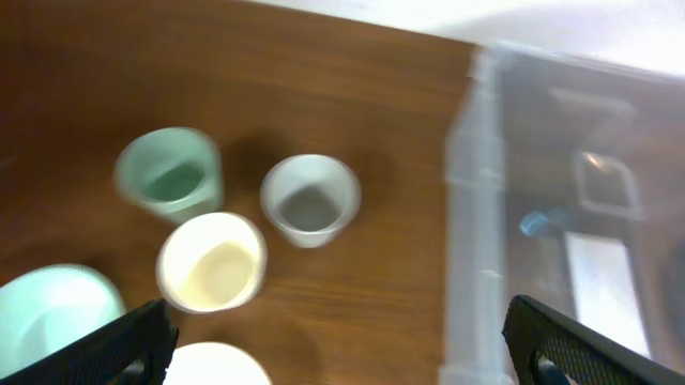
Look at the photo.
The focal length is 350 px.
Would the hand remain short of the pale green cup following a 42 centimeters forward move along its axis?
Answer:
no
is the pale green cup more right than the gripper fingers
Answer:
no
